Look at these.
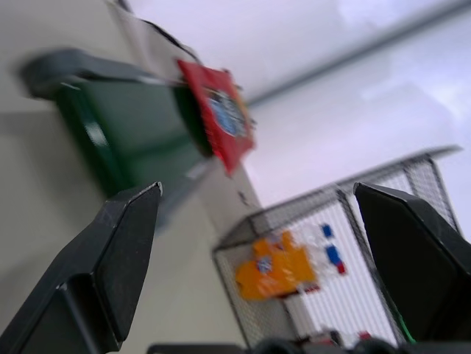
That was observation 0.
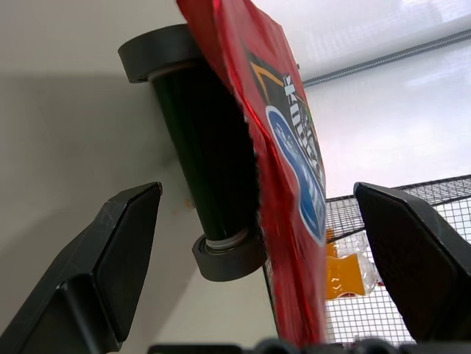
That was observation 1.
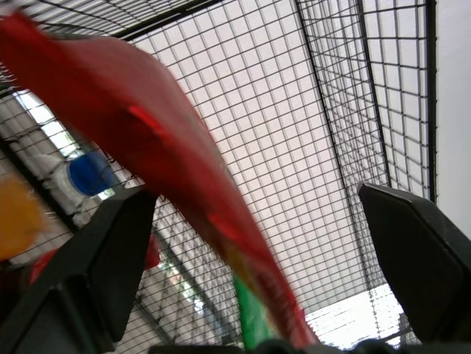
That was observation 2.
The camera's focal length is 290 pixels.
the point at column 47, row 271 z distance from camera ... 61 mm
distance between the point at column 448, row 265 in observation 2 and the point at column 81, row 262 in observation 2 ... 81 mm
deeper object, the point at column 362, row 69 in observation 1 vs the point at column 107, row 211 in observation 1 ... the point at column 362, row 69 in observation 1
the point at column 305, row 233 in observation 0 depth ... 453 mm
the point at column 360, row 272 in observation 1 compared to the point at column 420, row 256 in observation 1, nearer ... the point at column 420, row 256 in observation 1
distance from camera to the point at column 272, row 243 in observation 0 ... 452 mm
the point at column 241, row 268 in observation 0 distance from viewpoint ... 438 mm
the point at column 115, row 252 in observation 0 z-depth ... 66 mm
